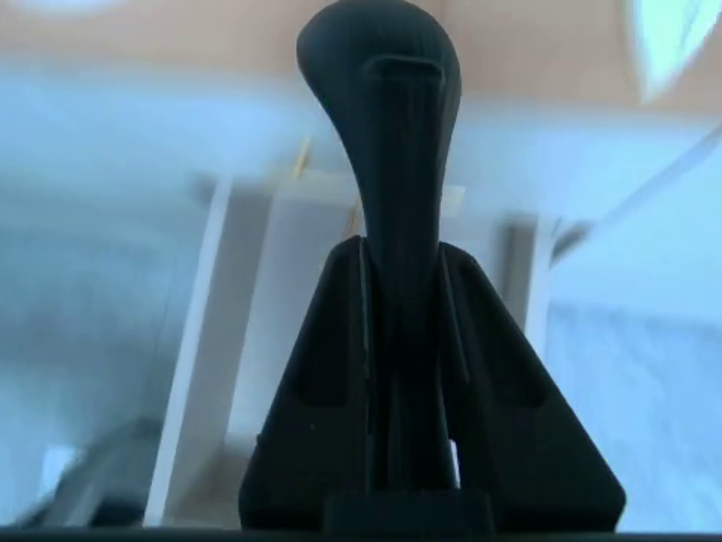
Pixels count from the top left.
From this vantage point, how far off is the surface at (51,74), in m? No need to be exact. 0.26 m
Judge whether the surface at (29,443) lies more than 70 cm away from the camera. yes
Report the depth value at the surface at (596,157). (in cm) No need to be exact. 27 cm
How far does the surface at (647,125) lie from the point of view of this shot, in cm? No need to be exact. 23 cm
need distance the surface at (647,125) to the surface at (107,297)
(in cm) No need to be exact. 108 cm
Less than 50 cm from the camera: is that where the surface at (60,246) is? no
